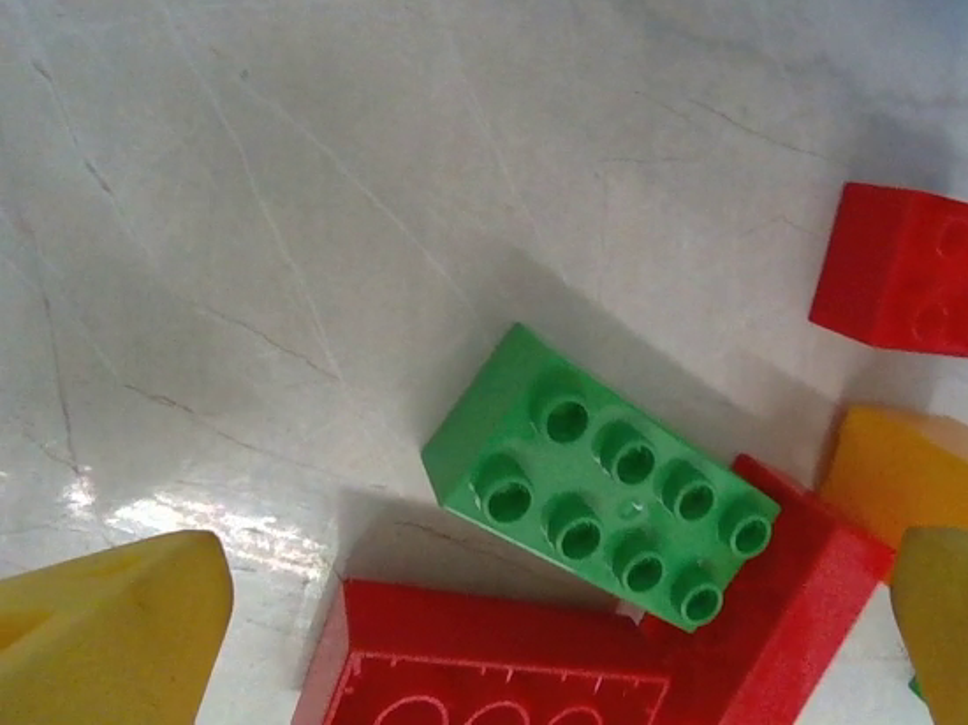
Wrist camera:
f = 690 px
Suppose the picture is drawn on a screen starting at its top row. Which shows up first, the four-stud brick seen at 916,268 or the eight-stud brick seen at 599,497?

the four-stud brick

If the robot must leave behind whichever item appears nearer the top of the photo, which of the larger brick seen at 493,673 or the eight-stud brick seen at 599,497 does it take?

the larger brick

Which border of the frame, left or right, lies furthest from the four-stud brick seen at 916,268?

left

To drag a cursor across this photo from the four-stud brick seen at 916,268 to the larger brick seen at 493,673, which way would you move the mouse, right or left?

left

